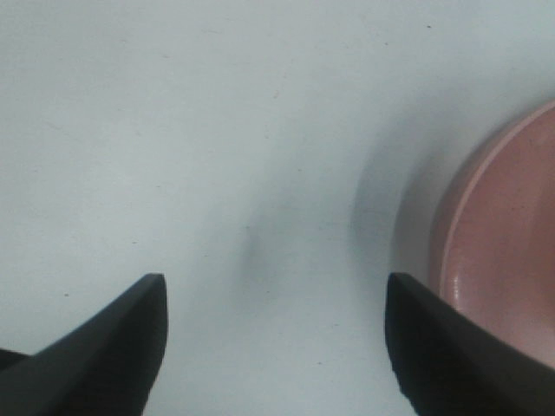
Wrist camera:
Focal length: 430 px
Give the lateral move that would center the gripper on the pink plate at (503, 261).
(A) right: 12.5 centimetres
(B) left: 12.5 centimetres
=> A
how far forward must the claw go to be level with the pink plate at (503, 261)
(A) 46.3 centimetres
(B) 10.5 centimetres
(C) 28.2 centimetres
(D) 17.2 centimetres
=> B
